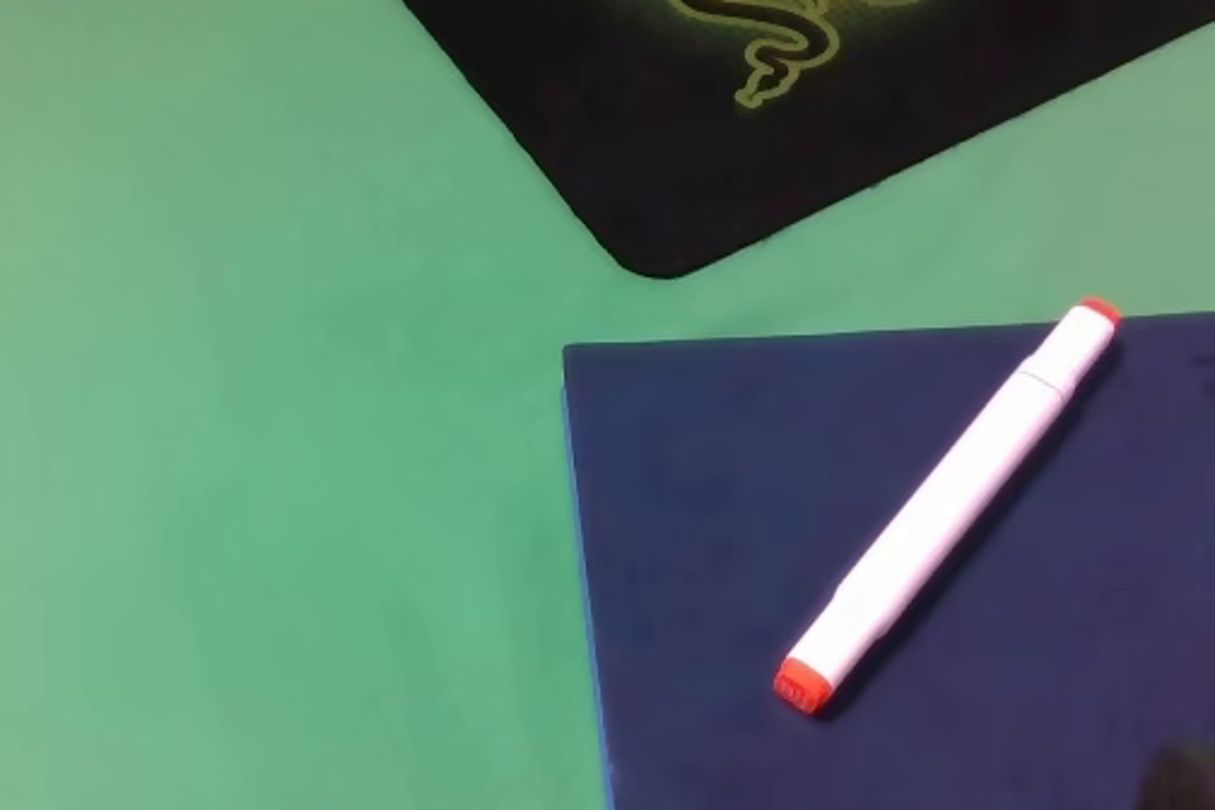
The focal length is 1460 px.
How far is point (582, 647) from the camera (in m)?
0.391
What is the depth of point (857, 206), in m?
0.474
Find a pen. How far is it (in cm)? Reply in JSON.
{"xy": [1030, 401], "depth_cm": 39.9}
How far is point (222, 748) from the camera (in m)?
0.378
